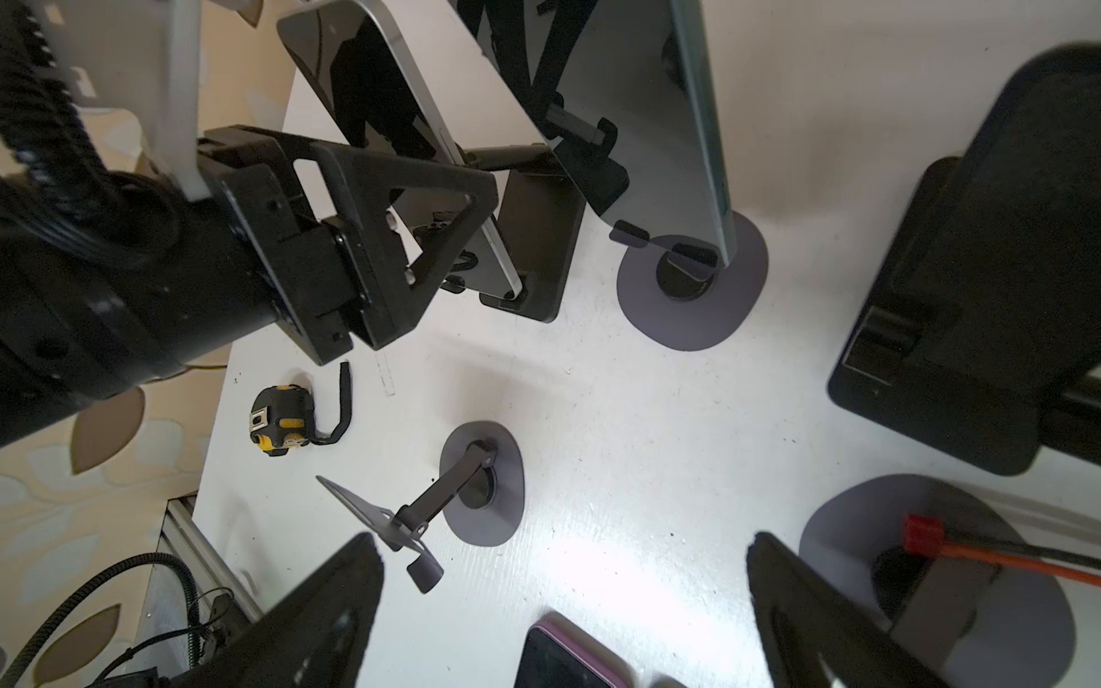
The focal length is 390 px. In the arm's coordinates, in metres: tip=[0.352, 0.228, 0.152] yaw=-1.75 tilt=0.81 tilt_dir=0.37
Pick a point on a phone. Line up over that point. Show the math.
Phone: pixel (556, 663)
Where the gripper would land: (682, 474)
Gap right in the picture ≈ -0.080 m
Gap up in the picture ≈ -0.105 m
Picture right, in the arm's axes = (cos(yaw), sin(yaw)) = (cos(-1.75), sin(-1.75)) = (-0.178, -0.984)
Picture up, in the arm's axes = (-sin(yaw), cos(yaw)) = (0.984, -0.178)
Move = gap right × picture right + gap up × picture up = -0.080 × (-0.178, -0.984) + (-0.105) × (0.984, -0.178) = (-0.089, 0.097) m
Target = tip + move = (0.352, 0.228) + (-0.089, 0.097) = (0.263, 0.325) m
Length of the move = √((-0.089)² + 0.097²) = 0.132 m
Lined up to begin with (within 0.02 m)? 0.132 ≥ 0.02, so no
